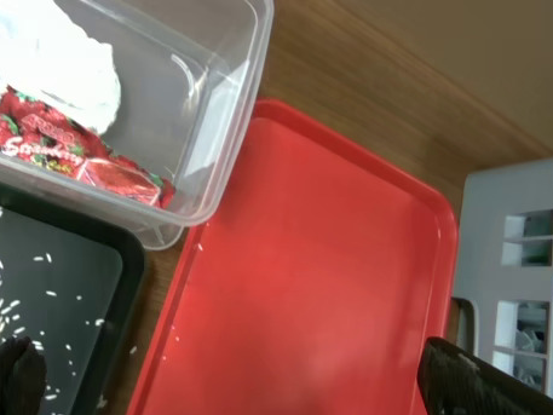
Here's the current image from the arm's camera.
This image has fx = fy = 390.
Quick sanity check: is the red wrapper at (68, 153) closer than 0.53 m to the end effector tips? (yes/no)

Yes

Robot, how far up or down in your own frame do you need to shift to line up with the white napkin at (26, 49)? Use m. A rough figure will do.

up by 0.06

The gripper needs to line up with the white napkin at (26, 49); what side-to-side move does that take? Use m. A rough figure will do.

left by 0.14

Please report the distance between the fingertips and the black tray at (59, 281). Use m. A rough figure will do. Digits only.

0.23

how much further forward from the jaw tips to the white napkin at (26, 49)
Use m. A rough figure will do. Digits only.

0.22

